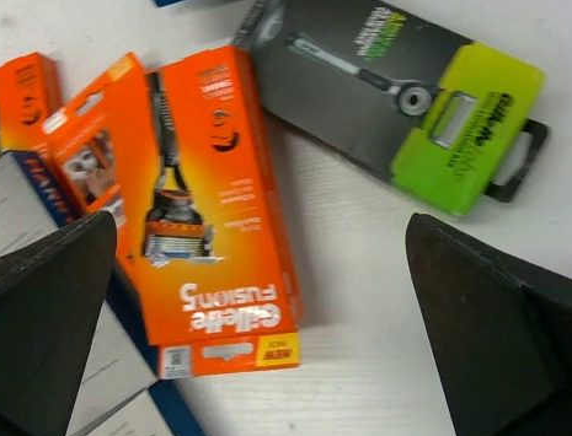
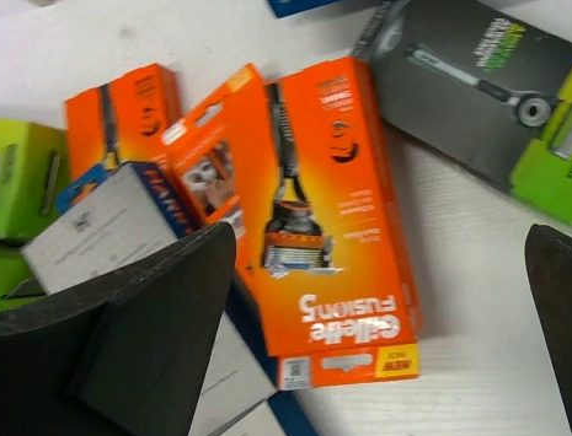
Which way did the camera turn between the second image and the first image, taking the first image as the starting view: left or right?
Left

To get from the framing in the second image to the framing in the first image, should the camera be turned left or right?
Right

